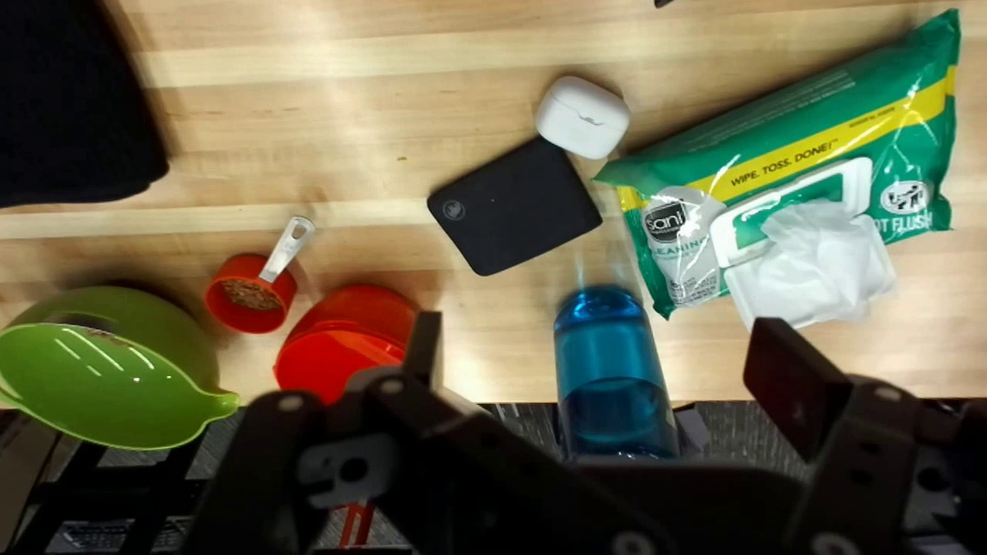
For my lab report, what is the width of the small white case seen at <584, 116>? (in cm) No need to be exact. 6
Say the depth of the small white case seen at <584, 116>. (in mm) 389
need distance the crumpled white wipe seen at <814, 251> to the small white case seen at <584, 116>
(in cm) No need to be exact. 19
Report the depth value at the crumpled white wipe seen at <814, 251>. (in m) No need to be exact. 0.40
